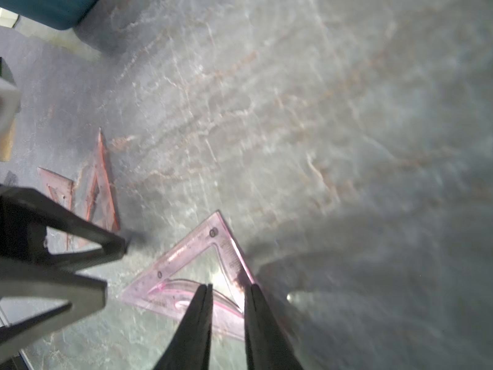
To center the gripper on the purplish triangular ruler at (156, 293), go left or right? Answer in JSON.
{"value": "left"}
